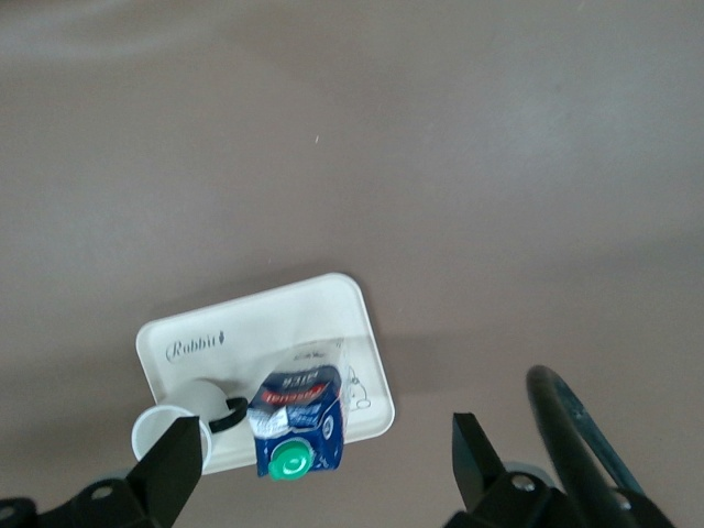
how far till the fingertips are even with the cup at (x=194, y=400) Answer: 33.3 centimeters.
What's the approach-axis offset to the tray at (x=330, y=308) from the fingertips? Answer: 37.0 centimeters.
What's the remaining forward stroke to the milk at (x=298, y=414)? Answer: 18.3 centimeters.
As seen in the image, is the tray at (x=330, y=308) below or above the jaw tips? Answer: Above.
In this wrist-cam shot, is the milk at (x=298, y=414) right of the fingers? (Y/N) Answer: N.
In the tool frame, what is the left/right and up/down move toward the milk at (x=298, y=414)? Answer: Left 3.4 centimeters / down 8.6 centimeters.
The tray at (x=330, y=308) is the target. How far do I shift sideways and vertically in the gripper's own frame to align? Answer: Left 1.6 centimeters / down 3.7 centimeters.
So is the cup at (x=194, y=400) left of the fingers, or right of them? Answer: Left.
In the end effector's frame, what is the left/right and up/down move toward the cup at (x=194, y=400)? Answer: Left 17.9 centimeters / down 14.2 centimeters.
